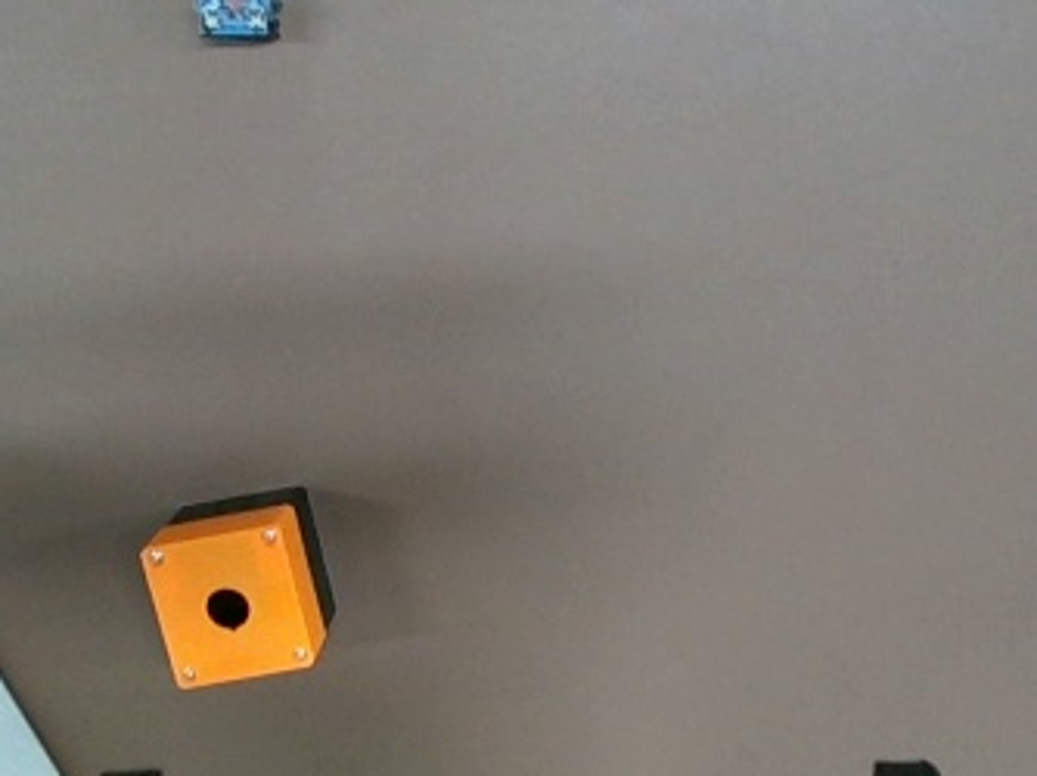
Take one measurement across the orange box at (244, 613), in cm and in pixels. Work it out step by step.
True size ≈ 9.3 cm
Edges: (217, 503), (260, 674)
Apparent size = √((260 − 217)² + (674 − 503)²) = 176 px
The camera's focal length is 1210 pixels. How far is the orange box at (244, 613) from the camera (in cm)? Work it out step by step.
Distance = focal length × true size / apparent size = 1210 × 9.3 / 176 = 63.9 cm
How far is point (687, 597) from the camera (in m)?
0.681
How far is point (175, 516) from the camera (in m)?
0.662
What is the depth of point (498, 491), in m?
0.665
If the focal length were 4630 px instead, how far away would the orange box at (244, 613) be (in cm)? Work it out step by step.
Distance = focal length × true size / apparent size = 4630 × 9.3 / 176 = 244.7 cm
